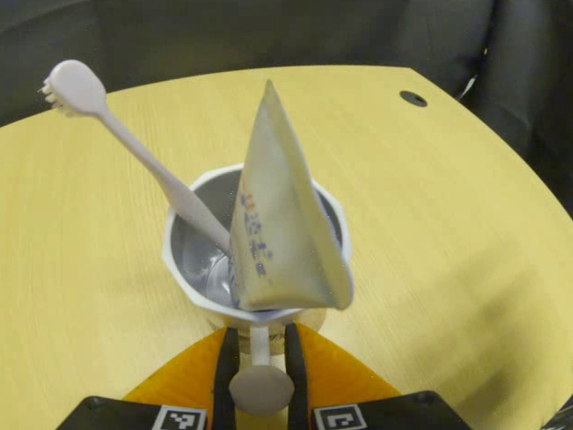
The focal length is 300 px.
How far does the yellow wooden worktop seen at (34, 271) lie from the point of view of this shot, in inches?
6.6 in
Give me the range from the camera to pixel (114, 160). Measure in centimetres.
25.0 cm
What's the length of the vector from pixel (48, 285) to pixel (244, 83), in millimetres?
362 mm
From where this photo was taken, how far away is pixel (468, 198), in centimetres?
29.0 cm
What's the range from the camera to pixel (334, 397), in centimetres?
8.0 cm
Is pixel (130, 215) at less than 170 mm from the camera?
nope
